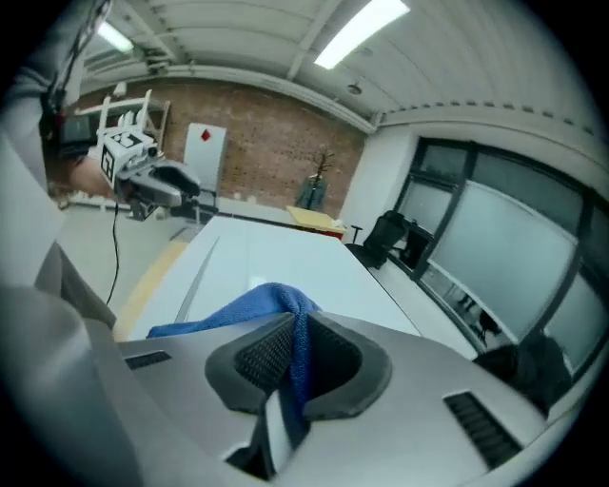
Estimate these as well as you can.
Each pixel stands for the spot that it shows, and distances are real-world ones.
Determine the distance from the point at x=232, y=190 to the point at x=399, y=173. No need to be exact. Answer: about 309 centimeters
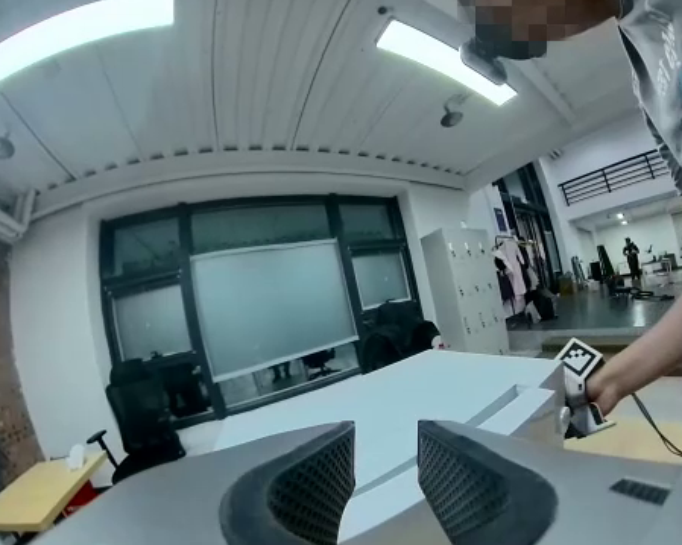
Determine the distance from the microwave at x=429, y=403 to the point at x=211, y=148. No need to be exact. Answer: about 276 centimeters
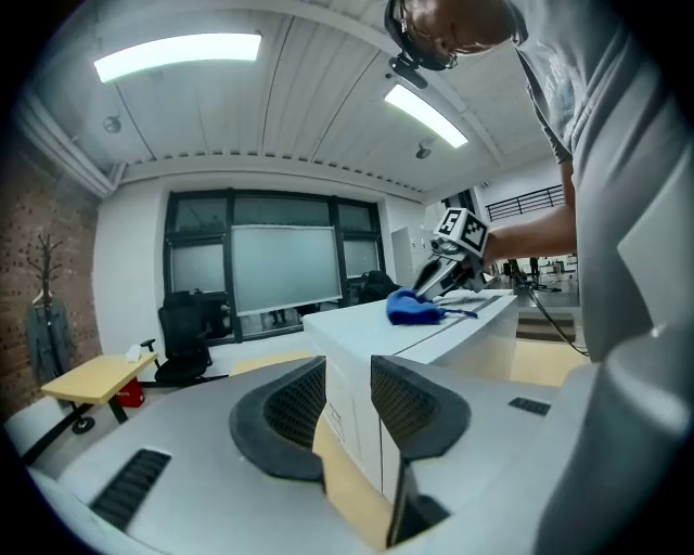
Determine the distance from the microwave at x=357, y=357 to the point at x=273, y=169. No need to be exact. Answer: about 266 centimeters
